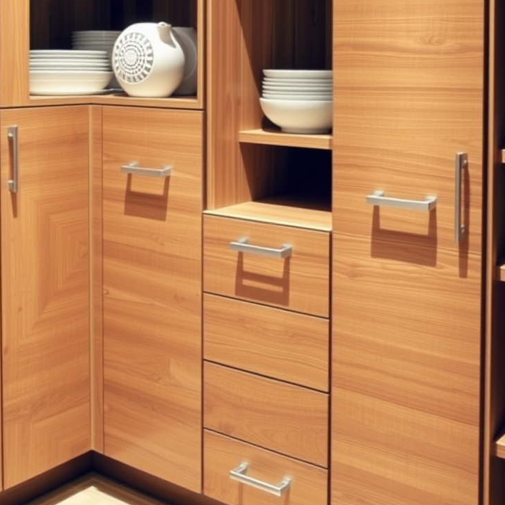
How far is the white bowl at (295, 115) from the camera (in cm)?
192.7
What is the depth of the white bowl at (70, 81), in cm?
217.0
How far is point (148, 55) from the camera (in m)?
2.086
